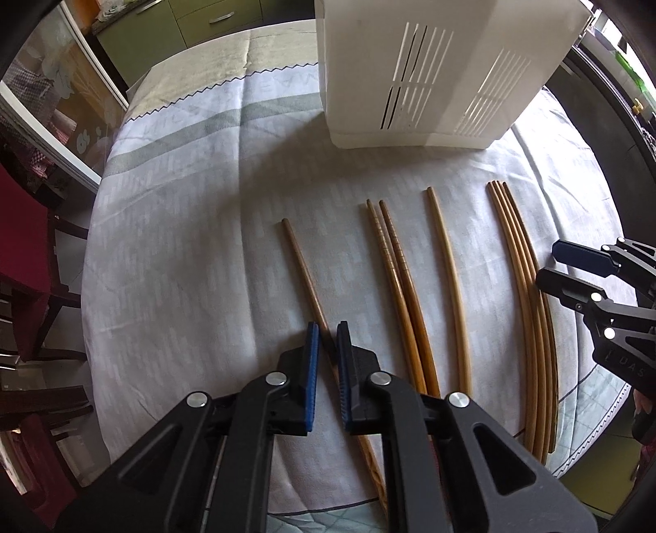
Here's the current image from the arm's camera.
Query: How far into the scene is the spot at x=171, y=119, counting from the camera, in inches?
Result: 6.7 inches
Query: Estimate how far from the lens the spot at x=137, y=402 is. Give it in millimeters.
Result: 118 millimeters
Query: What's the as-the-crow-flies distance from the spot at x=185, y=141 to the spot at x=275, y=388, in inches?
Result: 7.5 inches
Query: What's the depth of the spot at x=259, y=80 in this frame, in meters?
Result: 0.177 meters
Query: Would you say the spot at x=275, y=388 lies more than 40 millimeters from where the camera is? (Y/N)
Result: Y
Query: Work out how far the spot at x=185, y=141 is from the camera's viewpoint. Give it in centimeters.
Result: 16.1 centimeters
